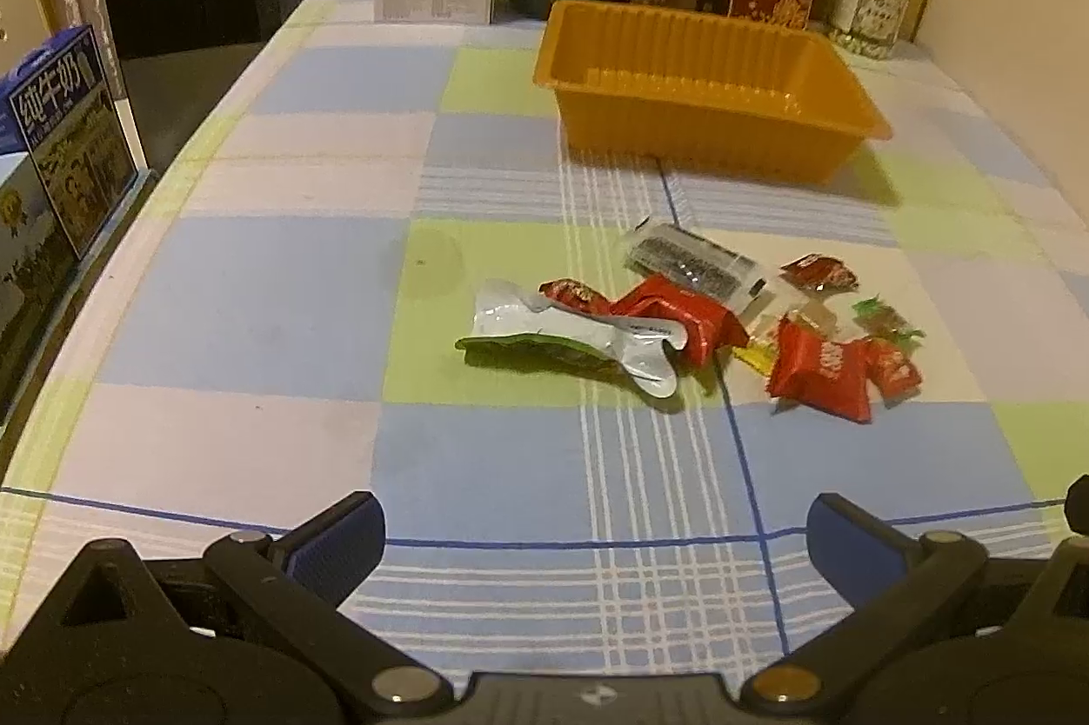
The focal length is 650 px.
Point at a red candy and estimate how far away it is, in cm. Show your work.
Position in the image: (819, 373)
Edges: (814, 407), (834, 341)
Apparent size = sqrt((834 - 814)^2 + (407 - 341)^2) = 69 px
Actual size ≈ 3.6 cm
Distance = focal length * actual size / apparent size = 650 * 3.6 / 69 = 33.9 cm
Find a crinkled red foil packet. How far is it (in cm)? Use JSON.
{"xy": [568, 290], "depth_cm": 35.2}
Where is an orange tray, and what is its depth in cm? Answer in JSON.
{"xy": [708, 109], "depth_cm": 44.1}
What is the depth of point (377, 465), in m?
0.28
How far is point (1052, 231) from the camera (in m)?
0.51
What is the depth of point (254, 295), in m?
0.34
